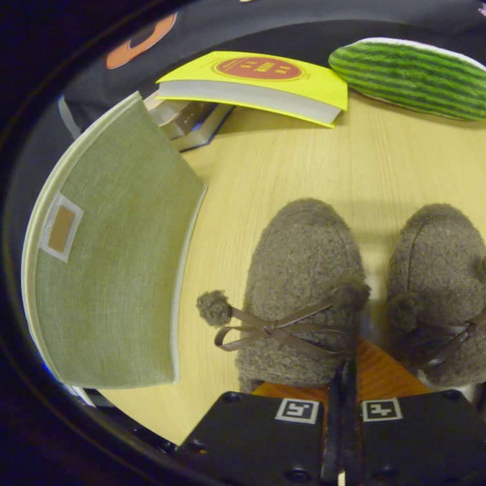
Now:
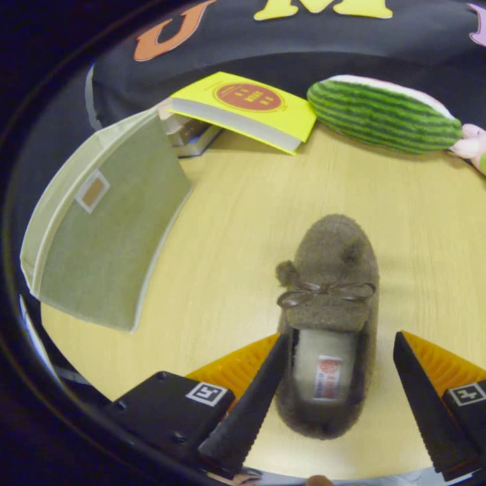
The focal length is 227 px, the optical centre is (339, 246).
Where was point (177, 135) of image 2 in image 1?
[173, 124]
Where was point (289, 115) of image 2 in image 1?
[316, 82]
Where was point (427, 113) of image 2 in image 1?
out of view
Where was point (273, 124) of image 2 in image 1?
[300, 92]
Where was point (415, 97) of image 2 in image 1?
[467, 60]
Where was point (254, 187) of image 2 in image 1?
[294, 174]
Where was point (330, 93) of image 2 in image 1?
[366, 55]
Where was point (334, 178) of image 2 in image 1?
[397, 153]
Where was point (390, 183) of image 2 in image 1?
[460, 157]
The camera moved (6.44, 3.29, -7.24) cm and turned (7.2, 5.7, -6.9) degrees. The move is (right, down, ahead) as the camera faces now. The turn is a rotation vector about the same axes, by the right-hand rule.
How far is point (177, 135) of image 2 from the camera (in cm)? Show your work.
In image 1: (173, 124)
Lens distortion: too large to triangulate
Depth by eye: about 27.5 cm
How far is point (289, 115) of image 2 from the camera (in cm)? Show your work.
In image 1: (316, 82)
Lens distortion: too large to triangulate
Depth by eye: about 33.8 cm
